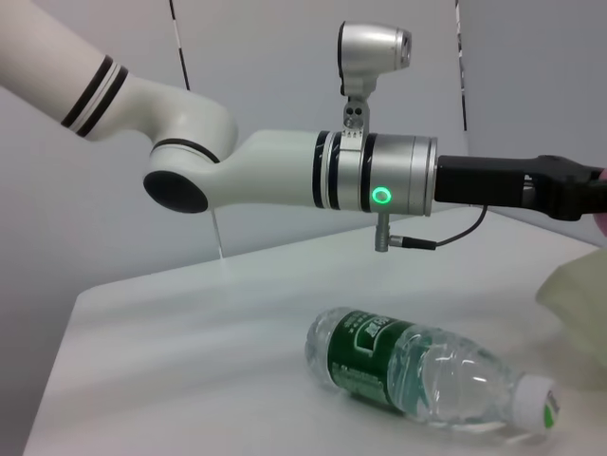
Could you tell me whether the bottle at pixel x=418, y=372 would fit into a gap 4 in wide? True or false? true
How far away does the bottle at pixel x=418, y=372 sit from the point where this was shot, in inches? 14.4 in
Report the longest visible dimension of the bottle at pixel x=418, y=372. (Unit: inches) 7.0 in
